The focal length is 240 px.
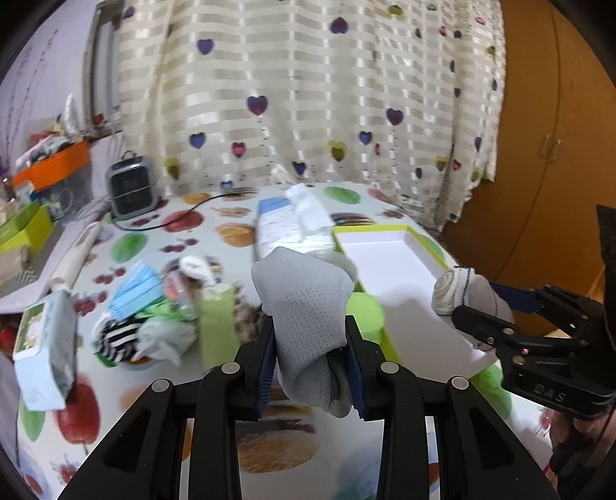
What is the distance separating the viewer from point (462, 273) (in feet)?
0.481

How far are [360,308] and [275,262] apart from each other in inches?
4.62

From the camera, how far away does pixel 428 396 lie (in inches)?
2.45

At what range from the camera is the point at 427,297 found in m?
0.302

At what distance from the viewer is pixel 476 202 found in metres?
0.844

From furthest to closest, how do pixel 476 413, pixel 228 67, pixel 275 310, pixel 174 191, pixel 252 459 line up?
pixel 174 191, pixel 228 67, pixel 252 459, pixel 275 310, pixel 476 413

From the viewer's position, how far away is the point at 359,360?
0.272ft

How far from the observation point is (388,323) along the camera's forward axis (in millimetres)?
266

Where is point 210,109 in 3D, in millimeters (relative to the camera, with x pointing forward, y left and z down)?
(490, 255, -398)

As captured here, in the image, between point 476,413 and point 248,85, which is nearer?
point 476,413

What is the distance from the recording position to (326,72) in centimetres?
51.4

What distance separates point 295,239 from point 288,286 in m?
0.172

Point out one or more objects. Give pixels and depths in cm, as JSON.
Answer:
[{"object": "striped black-and-white sock", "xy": [116, 338], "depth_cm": 16.5}, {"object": "table", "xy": [140, 378], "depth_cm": 18.0}, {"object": "green jar", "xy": [366, 315], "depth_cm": 20.2}, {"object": "green cloth", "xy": [216, 323], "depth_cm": 21.4}, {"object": "tissue pack", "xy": [285, 227], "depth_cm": 29.0}, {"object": "small heater", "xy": [131, 184], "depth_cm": 38.6}]

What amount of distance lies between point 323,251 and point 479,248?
0.973 m

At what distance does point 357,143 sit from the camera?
2.157ft

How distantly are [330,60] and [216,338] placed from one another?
719 millimetres

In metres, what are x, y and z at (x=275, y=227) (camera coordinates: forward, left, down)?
(0.295, 0.040, -0.043)

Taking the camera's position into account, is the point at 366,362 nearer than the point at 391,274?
Yes
